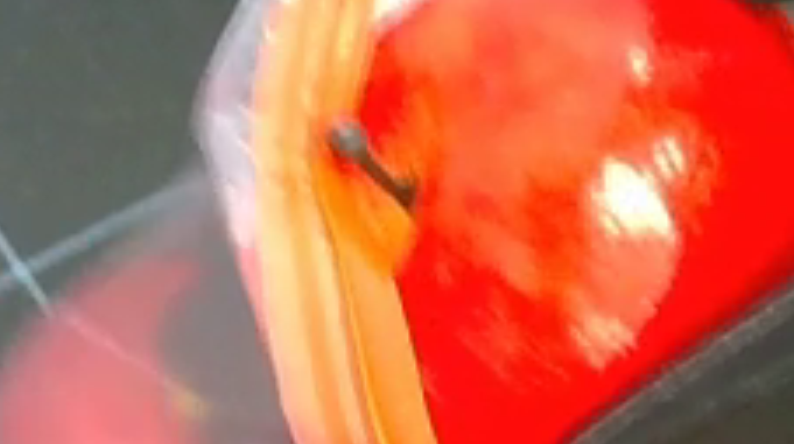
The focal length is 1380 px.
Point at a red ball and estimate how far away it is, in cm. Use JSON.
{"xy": [617, 138], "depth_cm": 15.5}
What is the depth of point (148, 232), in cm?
40.6
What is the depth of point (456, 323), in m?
0.158
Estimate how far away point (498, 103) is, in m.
0.159
